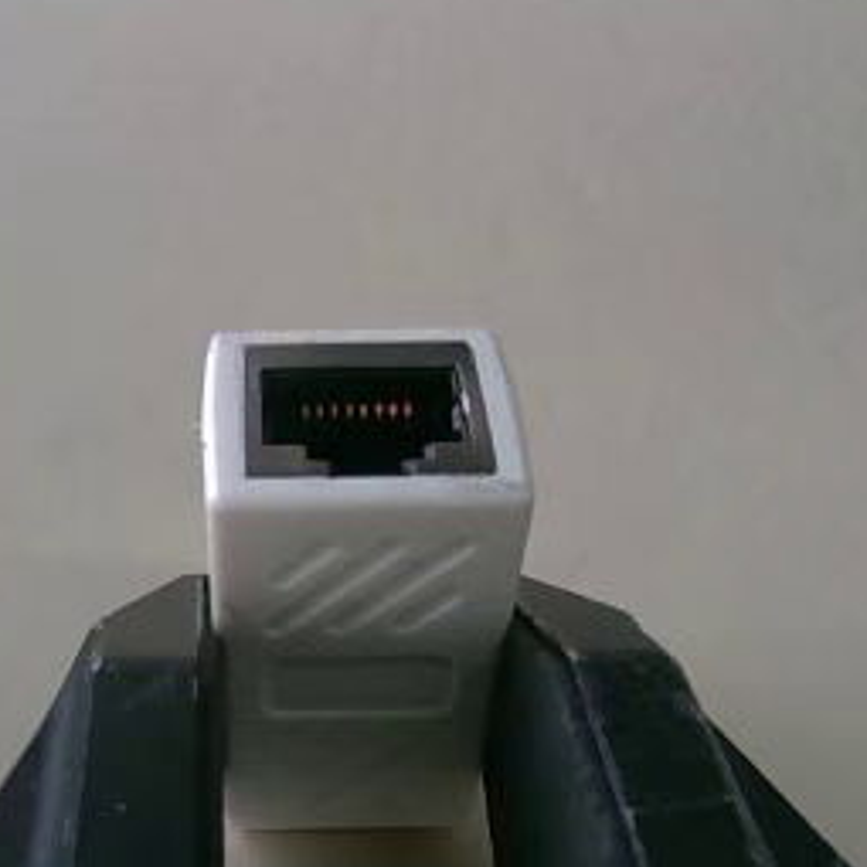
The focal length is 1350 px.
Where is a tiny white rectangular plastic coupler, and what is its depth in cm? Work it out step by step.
Pixel: (362, 552)
Opposite edges: (214, 584), (523, 574)
Span in pixels = √((523 − 214)² + (584 − 574)²) = 309 px
True span ≈ 2.0 cm
Depth = focal length × true span / span in pixels = 1350 × 2.0 / 309 = 8.7 cm
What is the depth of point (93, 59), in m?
0.208
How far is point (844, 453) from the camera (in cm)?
14.3
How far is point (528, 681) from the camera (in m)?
0.085
